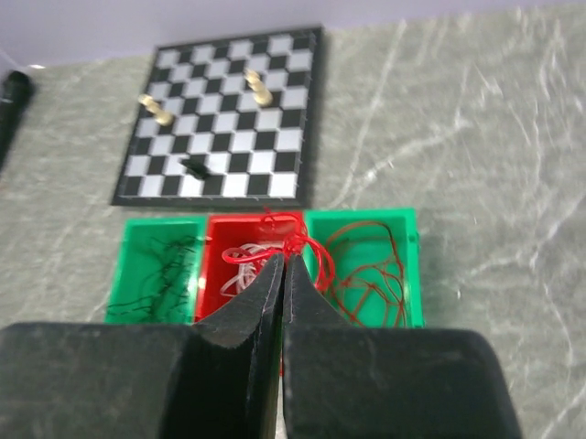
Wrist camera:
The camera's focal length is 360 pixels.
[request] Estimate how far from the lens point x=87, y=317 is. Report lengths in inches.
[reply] Around 20.8 in.
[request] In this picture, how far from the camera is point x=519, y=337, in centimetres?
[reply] Around 38.3 cm.
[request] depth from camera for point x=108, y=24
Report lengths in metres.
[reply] Around 0.645 m.
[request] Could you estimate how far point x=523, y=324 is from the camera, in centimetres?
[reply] Around 38.6 cm.
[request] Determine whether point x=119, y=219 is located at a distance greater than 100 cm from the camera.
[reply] No.
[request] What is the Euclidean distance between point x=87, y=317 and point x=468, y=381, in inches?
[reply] Around 24.0 in.
